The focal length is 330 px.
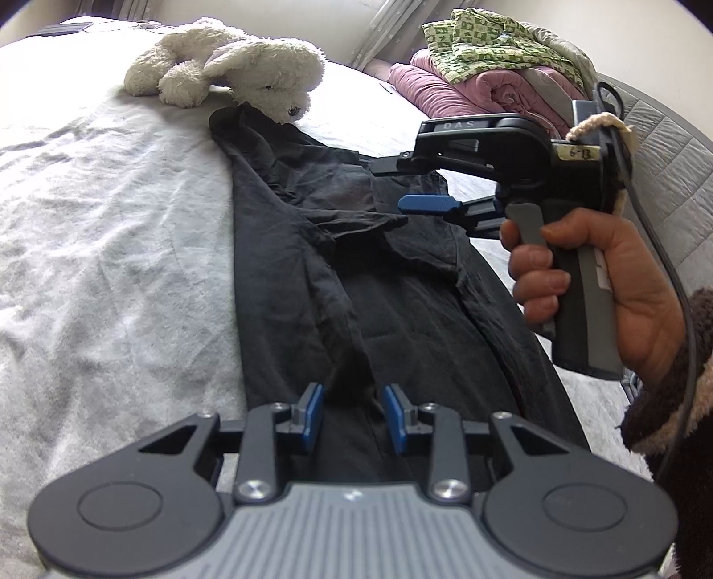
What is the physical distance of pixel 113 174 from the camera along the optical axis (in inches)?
7.49

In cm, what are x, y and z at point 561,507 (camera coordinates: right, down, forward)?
(4.0, 3.7, 4.6)

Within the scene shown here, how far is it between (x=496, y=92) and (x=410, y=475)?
1007 mm

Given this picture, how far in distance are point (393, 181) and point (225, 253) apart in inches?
10.07

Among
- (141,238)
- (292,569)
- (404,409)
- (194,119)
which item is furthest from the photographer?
(194,119)

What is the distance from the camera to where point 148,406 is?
0.385 ft

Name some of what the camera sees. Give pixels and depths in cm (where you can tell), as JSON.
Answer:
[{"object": "white plush dog", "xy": [231, 67], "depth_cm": 28.6}, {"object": "dark fleecy sleeve", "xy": [668, 387]}, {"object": "black garment", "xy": [338, 249], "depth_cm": 23.7}, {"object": "white bedspread", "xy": [111, 222], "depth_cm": 16.4}, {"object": "green patterned cloth", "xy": [490, 44], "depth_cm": 76.1}]

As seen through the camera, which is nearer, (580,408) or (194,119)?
(580,408)

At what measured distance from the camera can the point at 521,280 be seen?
0.600ft

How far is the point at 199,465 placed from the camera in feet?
0.223

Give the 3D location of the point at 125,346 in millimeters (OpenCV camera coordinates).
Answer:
(-104, 15, 128)

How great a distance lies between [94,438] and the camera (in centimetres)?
9.7

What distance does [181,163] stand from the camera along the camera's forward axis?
9.17 inches

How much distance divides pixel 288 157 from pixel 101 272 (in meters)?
0.212

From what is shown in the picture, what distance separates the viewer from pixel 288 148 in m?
0.302

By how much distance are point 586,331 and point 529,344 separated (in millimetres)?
138

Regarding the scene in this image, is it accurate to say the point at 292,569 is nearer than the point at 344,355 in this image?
Yes

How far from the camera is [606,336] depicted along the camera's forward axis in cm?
14.0
